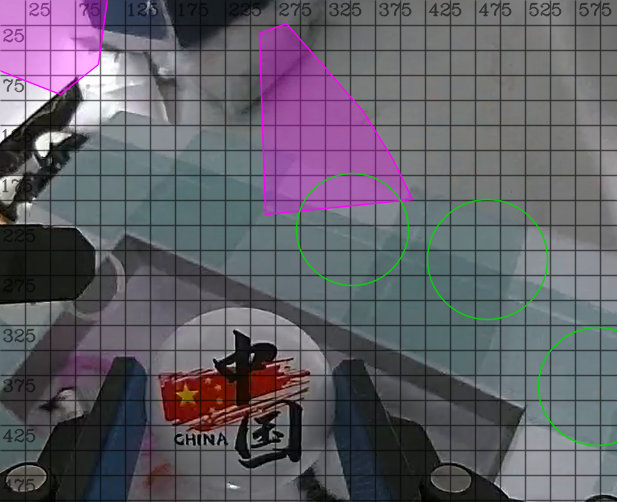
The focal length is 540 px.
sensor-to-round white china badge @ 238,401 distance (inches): 4
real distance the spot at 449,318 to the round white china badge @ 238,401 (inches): 7
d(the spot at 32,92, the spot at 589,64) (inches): 47
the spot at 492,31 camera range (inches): 44
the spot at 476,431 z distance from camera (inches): 8
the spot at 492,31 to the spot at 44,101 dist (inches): 39
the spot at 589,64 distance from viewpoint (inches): 41
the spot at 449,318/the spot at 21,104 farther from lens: spot at 21,104
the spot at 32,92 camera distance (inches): 38
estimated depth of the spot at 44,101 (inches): 39
